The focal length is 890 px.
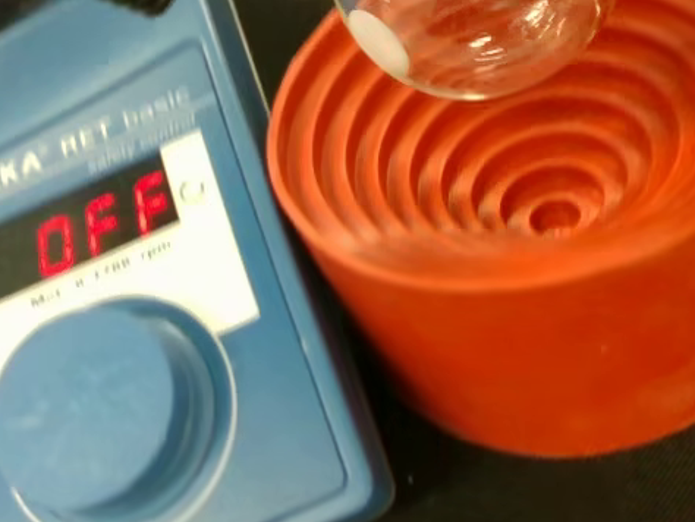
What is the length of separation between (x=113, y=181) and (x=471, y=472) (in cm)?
8.5

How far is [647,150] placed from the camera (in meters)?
0.16

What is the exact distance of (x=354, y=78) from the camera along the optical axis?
17.8cm

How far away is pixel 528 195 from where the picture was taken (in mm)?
177

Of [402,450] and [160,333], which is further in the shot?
[402,450]

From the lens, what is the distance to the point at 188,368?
0.480 feet

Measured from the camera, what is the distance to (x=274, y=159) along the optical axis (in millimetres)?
160

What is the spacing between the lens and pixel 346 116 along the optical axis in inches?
6.83

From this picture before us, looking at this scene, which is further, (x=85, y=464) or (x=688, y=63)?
(x=688, y=63)

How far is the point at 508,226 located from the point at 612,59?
3.7cm

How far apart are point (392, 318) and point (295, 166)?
37 mm

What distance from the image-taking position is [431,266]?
140 millimetres

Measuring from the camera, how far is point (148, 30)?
17.8 cm

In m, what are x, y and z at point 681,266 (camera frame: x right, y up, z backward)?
(0.047, -0.001, -0.126)

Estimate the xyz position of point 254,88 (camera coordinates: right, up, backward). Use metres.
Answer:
(-0.019, 0.035, -0.180)

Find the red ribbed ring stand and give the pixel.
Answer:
(563, 184)

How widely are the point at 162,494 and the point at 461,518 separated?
0.171 feet
